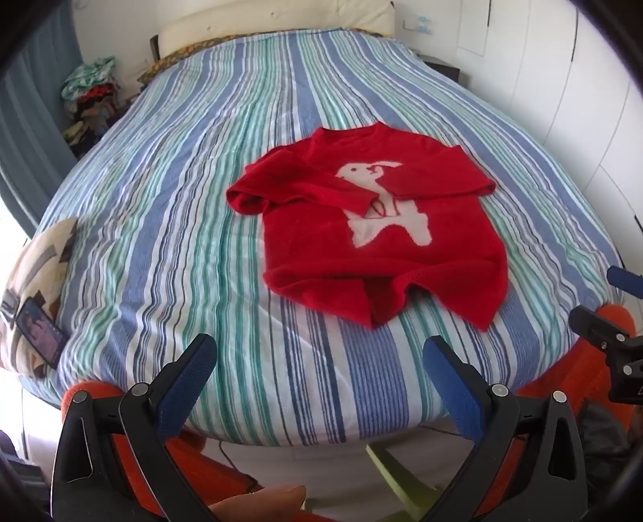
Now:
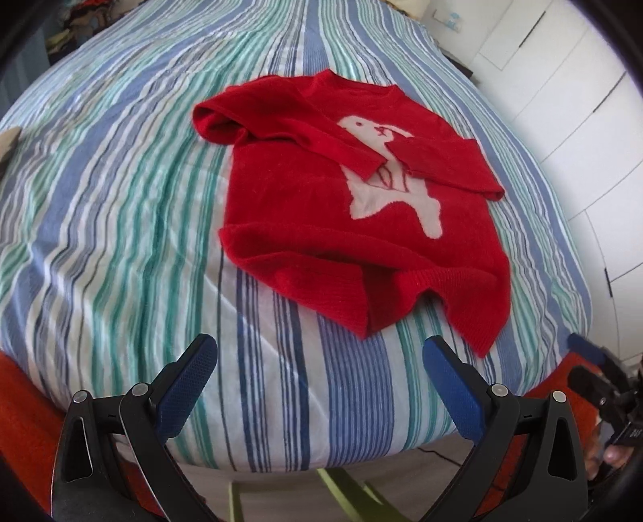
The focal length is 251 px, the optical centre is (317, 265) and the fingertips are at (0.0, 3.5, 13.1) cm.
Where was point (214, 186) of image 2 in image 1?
[255, 246]
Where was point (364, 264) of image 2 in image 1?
[365, 277]
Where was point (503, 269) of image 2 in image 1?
[500, 254]
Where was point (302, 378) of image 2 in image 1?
[329, 360]
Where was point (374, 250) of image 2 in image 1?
[370, 266]
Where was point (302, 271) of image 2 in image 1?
[320, 290]
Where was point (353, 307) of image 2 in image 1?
[358, 308]
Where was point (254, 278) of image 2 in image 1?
[292, 301]
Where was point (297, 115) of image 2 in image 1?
[303, 178]
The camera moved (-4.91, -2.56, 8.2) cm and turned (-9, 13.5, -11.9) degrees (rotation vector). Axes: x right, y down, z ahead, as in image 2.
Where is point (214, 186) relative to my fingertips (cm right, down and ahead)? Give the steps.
In image 1: (255, 246)
Lens distortion: too large to triangulate
Depth by eye ≈ 20.9 cm
Right of the camera ≈ -9.5 cm
Down from the camera ≈ -7.3 cm
From the fingertips = (right, down, depth) − fingertips = (-9.5, -7.3, 20.9) − (0.0, 3.5, 13.1) = (-9.5, -10.8, 7.8) cm
Between the fingers? no
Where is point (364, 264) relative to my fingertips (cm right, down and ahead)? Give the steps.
In image 1: (365, 277)
Lens distortion: small
Without the rotation = (365, 277) rotated by (9, -13.5, 11.9) degrees = (306, 241)
Shift in x = 306 − 364 = -58 px
Pixels from centre = 306 − 317 = -11 px
Depth = (focal length × move right − pixels from centre × move ahead) / shift = (251 × (-4.91) − (-11) × 8.2) / (-58) = (-1232.41 − (-90.2)) / (-58) = -1142.21 / (-58) = 19.7 cm
Right of the camera = (x − centre x) × depth / focal length = (364 − 317) × 19.7 / 251 = 3.7 cm
Down from the camera = (y − centre y) × depth / focal length = (264 − 265) × 19.7 / 251 = -0.1 cm
From the fingertips = (right, down, depth) − fingertips = (3.7, -0.1, 19.7) − (0.0, 3.5, 13.1) = (3.7, -3.6, 6.6) cm
Between the fingers? no
